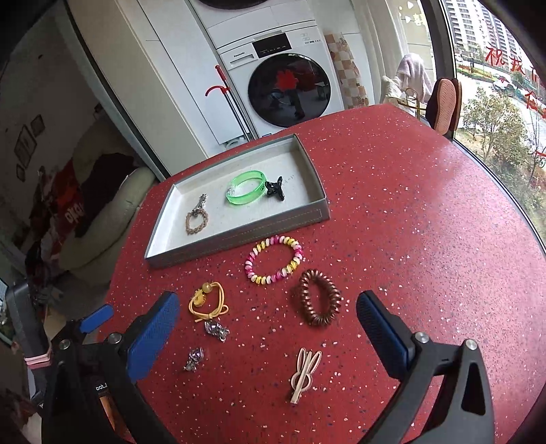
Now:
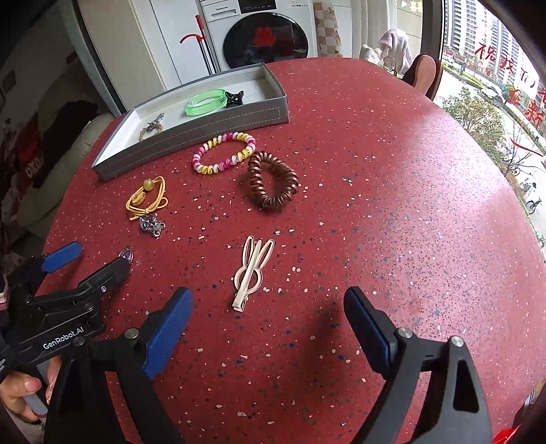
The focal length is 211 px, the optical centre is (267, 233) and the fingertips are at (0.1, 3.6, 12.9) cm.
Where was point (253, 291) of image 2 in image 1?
[305, 390]
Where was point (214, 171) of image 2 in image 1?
[267, 282]
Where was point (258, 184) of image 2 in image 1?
[308, 305]
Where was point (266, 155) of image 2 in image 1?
[313, 273]
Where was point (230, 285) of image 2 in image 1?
[287, 384]
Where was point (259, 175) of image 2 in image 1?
[308, 297]
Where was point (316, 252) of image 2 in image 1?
[353, 360]
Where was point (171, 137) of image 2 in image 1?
[222, 240]
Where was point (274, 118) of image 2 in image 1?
[316, 218]
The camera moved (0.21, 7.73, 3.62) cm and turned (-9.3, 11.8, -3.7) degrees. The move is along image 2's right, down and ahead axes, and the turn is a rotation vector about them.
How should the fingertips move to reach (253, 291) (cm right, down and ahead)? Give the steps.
Same point in image 1: (305, 390)
Lens distortion: too large to triangulate
Depth by eye ≈ 13.7 cm
Right of the camera = (x - centre x) * depth / focal length = (253 - 267) * 13.7 / 211 = -0.9 cm
Down from the camera = (y - centre y) * depth / focal length = (291 - 233) * 13.7 / 211 = 3.8 cm
Offset = (right, down, depth) - fingertips = (-0.9, 3.8, 13.7) - (0.1, 3.6, 12.9) = (-1.0, 0.2, 0.8) cm
Between the fingers? maybe
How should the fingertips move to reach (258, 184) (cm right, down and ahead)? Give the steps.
Same point in image 1: (308, 305)
Lens distortion: small
With the camera's turn undone = (308, 305) rotated by (9.3, -11.8, 3.7) degrees = (260, 269)
Parallax in y = 269 - 184 = 85 px
Pixels from centre = 269 - 233 = 36 px
Depth = (focal length * move down - pixels from centre * move ahead) / parallax = (211 * 7.73 - 36 * 3.62) / 85 = (1631.03 - 130.32) / 85 = 1500.71 / 85 = 17.7 cm
Right of the camera = (x - centre x) * depth / focal length = (258 - 267) * 17.7 / 211 = -0.8 cm
Down from the camera = (y - centre y) * depth / focal length = (184 - 233) * 17.7 / 211 = -4.1 cm
Offset = (right, down, depth) - fingertips = (-0.8, -4.1, 17.7) - (0.1, 3.6, 12.9) = (-0.9, -7.7, 4.8) cm
Between the fingers? no
